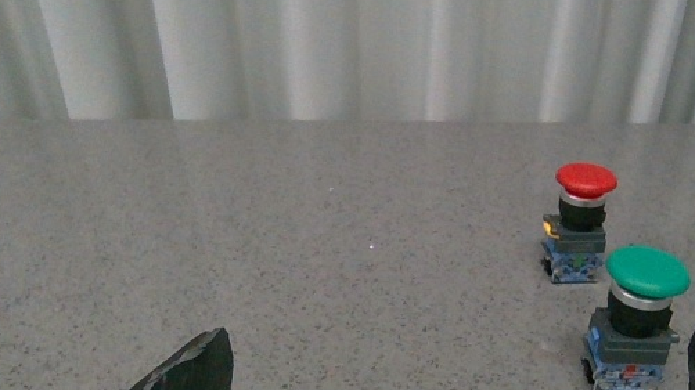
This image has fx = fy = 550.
The arm's lateral step to align the jaws with the green button at (647,275) is 4.0 inches to the right.
